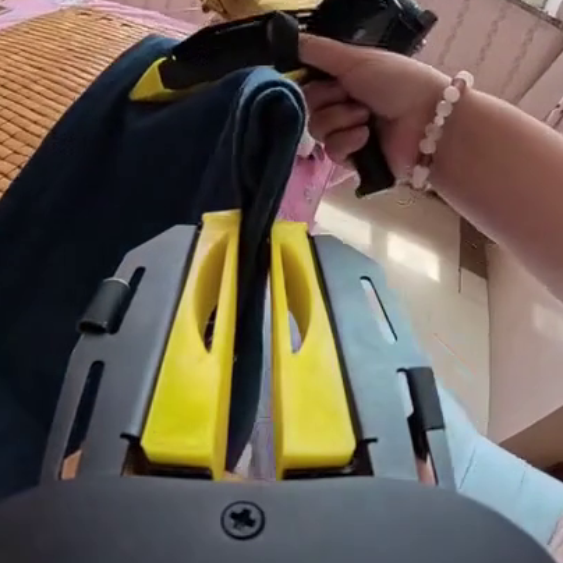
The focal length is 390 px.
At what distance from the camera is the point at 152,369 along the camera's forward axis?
0.249 feet

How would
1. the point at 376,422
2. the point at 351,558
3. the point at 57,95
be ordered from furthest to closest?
the point at 57,95, the point at 376,422, the point at 351,558

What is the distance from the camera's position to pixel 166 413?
0.231 ft

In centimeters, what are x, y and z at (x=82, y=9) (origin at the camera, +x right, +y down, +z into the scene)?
(-70.1, -93.5, 104.2)

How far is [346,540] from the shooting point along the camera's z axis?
0.051m

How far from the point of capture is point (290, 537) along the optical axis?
0.168 ft

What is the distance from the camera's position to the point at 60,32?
889 mm

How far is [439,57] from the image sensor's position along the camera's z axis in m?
1.474

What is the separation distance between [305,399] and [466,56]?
6.157 feet

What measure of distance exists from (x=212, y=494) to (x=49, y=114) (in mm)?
826

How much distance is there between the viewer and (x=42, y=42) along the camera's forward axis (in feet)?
2.735

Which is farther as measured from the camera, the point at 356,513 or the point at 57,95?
the point at 57,95

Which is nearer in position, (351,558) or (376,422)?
(351,558)

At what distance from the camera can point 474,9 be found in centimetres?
128.8

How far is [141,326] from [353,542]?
0.059 m

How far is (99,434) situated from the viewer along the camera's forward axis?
0.213 ft

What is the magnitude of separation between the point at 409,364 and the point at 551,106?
6.073ft

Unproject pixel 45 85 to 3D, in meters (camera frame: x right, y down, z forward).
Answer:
(-0.535, -0.425, 0.707)

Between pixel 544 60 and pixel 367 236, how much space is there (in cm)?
115.4

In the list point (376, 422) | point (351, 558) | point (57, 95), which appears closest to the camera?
point (351, 558)

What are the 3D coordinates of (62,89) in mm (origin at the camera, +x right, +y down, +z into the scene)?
(-489, -411, 712)

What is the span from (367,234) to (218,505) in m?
1.708
